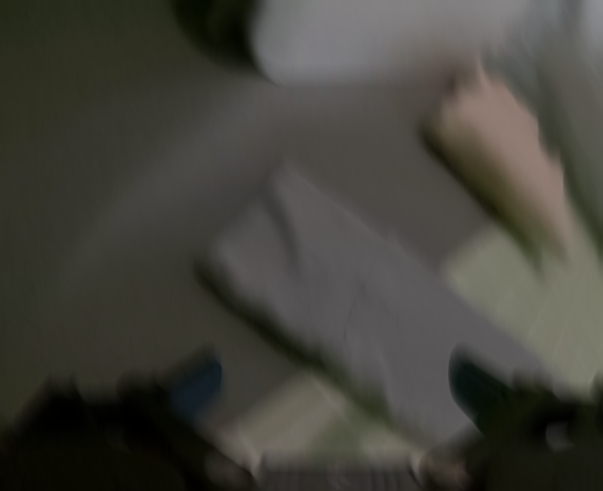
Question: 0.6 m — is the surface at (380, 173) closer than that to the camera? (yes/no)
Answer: Yes.

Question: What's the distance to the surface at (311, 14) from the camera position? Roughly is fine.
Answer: 0.24 m.

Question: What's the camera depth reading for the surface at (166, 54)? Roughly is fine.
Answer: 0.25 m.

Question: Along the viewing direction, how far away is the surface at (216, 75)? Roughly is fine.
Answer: 0.26 m.

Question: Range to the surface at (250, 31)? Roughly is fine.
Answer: 0.24 m.

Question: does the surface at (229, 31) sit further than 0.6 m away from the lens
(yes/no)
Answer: No.

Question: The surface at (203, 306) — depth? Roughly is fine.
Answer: 0.19 m.

